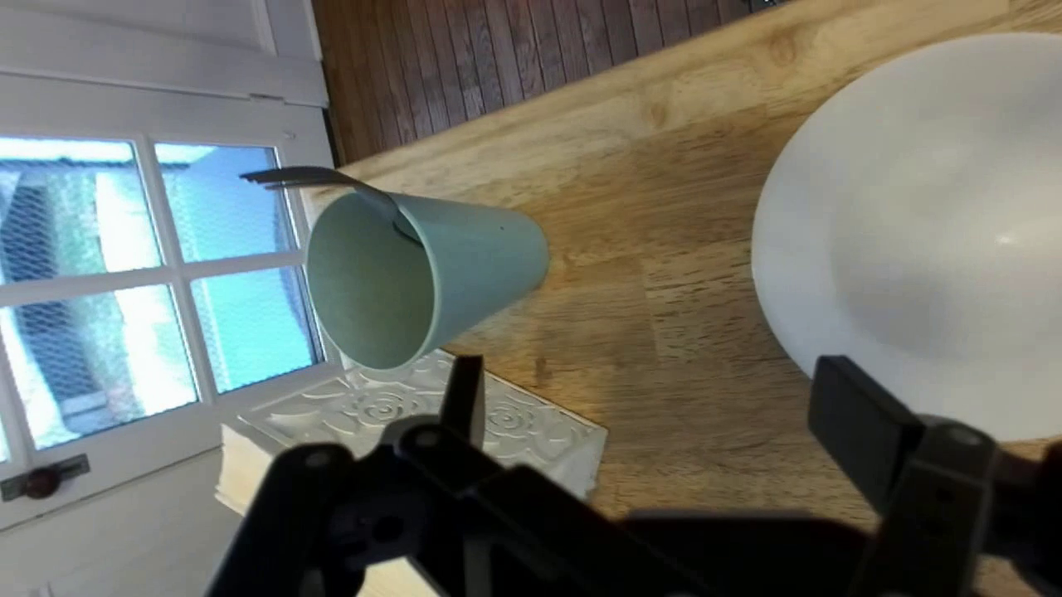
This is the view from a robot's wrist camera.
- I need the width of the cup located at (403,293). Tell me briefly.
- That'd be about 0.07 meters.
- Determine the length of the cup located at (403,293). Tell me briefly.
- 0.14 meters end to end.
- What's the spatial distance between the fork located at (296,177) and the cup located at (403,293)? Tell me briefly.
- Roughly 0.10 meters in a straight line.
